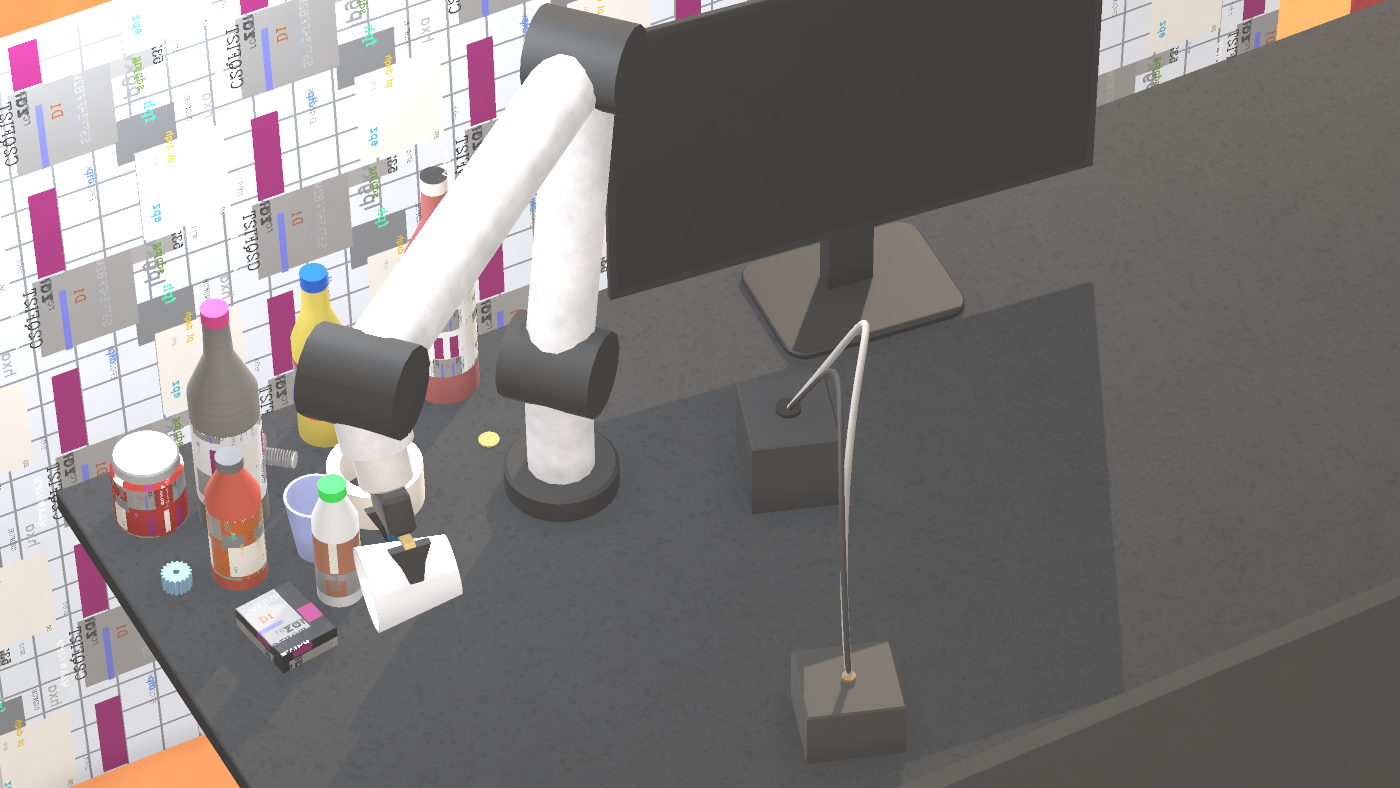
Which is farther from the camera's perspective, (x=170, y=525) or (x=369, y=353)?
(x=170, y=525)

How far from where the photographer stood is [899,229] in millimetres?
5752

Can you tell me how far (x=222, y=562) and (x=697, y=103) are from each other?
2.324 feet

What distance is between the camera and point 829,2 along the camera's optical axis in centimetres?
537.8

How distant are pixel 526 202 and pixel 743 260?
56.2 cm

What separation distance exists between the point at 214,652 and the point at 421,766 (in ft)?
0.915

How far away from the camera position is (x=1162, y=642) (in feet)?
17.326

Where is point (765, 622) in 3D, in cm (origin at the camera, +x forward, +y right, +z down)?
(530.7, 6.9, 24.2)

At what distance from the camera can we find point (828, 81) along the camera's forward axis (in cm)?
545.3

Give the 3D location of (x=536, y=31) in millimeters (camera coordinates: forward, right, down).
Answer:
(5145, -168, -372)

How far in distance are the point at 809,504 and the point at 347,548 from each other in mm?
515

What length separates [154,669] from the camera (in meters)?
6.213

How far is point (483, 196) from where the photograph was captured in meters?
5.022

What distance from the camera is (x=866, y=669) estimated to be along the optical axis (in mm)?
5159

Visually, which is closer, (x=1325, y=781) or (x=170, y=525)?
(x=1325, y=781)

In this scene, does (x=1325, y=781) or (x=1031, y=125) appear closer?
(x=1325, y=781)

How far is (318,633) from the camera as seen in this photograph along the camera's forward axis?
5.264 metres
